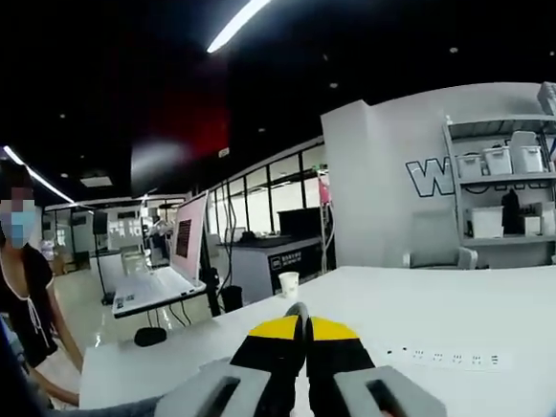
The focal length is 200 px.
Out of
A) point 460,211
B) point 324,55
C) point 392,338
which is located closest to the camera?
point 392,338

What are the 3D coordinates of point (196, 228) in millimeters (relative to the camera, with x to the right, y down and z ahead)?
(-220, 49, 512)

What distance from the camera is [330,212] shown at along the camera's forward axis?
2.687 meters

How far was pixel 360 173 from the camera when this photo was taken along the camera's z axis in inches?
94.16

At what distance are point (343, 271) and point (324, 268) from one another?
1.781 m

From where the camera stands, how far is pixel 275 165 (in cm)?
462.9

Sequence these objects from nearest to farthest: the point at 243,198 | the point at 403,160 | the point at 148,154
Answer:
1. the point at 148,154
2. the point at 403,160
3. the point at 243,198

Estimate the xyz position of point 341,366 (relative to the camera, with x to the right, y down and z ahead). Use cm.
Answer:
(2.2, 5.8, 5.5)

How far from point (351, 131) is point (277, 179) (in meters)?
2.384

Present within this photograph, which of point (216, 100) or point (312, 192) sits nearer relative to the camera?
point (216, 100)

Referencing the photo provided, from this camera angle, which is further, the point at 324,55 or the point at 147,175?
the point at 324,55

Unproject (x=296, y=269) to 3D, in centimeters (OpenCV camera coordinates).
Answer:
(21.4, 73.1, 234.7)

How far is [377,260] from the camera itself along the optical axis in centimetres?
223.4

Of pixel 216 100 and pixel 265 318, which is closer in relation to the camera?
pixel 216 100

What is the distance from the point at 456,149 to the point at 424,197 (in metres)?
0.748

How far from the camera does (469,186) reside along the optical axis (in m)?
1.495

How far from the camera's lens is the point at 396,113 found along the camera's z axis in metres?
2.132

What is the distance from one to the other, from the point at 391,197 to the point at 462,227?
106.6 centimetres

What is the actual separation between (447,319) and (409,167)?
2295 mm

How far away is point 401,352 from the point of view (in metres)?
0.257

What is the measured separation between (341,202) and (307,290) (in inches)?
80.54

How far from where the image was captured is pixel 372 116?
7.618 ft

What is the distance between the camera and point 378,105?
90.97 inches
